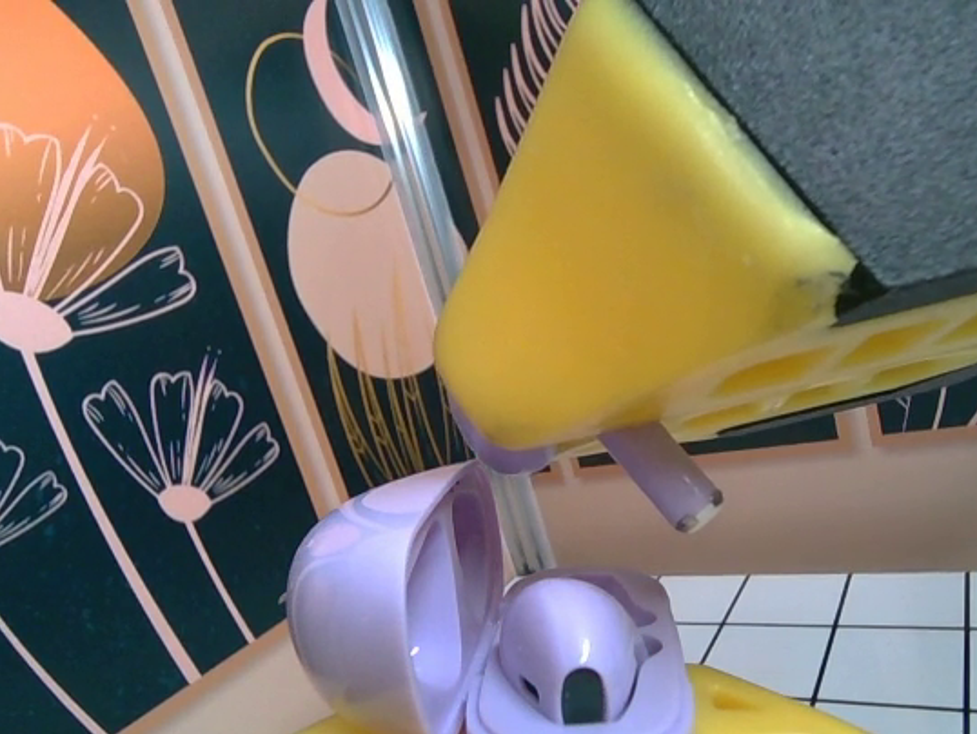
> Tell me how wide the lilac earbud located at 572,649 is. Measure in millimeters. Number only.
14
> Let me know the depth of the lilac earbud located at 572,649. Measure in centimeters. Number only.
6
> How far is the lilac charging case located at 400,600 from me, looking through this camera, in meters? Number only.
0.06
